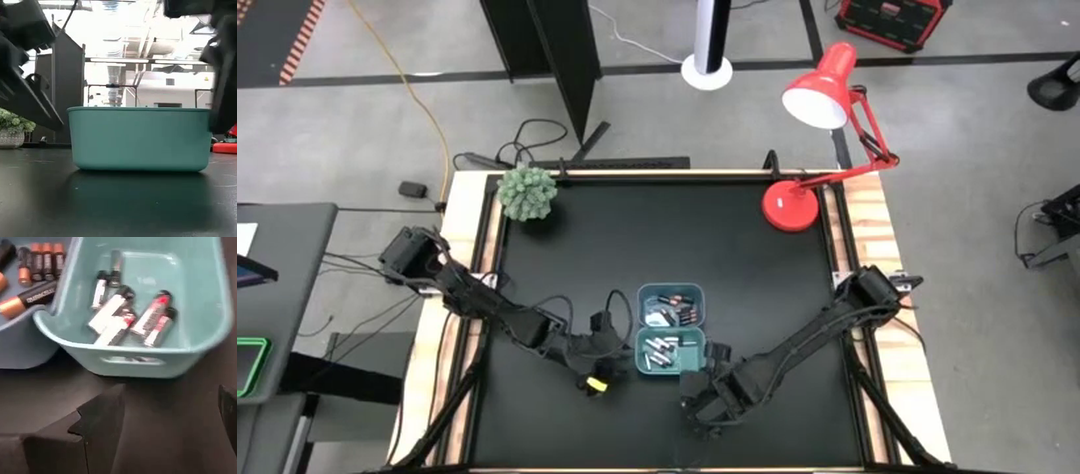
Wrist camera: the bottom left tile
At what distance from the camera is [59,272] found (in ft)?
0.680

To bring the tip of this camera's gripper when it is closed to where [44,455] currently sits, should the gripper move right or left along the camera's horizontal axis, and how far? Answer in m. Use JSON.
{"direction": "left", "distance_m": 0.042}

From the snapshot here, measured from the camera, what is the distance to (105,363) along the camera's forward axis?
13.0 cm

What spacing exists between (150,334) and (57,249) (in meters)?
0.132

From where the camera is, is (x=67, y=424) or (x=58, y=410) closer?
(x=67, y=424)

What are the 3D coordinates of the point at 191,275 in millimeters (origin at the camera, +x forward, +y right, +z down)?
(178, 63, -70)

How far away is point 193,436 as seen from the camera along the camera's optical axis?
135 mm

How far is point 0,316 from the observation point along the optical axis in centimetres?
19.2

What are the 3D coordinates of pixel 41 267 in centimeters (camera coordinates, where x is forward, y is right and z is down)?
(21.2, -7.0, -8.2)

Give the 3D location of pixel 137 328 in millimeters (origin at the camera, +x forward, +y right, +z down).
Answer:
(171, 16, -21)

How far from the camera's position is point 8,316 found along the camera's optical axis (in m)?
0.186

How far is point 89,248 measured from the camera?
0.195 meters

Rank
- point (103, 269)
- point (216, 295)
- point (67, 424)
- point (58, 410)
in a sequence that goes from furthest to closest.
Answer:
point (103, 269) > point (58, 410) > point (216, 295) > point (67, 424)

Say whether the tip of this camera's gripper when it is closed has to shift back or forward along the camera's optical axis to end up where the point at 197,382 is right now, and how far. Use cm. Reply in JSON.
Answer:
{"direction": "forward", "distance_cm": 4.6}

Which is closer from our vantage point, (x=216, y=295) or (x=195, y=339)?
(x=216, y=295)

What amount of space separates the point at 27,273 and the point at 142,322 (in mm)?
115

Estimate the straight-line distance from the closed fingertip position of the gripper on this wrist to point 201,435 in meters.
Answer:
0.052

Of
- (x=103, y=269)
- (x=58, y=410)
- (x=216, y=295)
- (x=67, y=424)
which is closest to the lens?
(x=67, y=424)

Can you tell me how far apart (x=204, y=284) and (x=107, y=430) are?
12.8cm

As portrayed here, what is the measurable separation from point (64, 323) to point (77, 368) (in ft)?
0.120

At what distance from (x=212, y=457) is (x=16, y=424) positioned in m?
0.130

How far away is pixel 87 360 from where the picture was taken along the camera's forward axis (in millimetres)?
131

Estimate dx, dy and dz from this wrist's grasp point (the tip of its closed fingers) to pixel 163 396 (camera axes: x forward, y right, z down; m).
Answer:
(0.043, 0.005, 0.009)

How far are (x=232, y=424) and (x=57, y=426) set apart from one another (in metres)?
0.068

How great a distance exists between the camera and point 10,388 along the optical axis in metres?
0.163

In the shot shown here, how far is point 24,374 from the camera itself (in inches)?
6.56

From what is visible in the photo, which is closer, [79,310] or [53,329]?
[53,329]
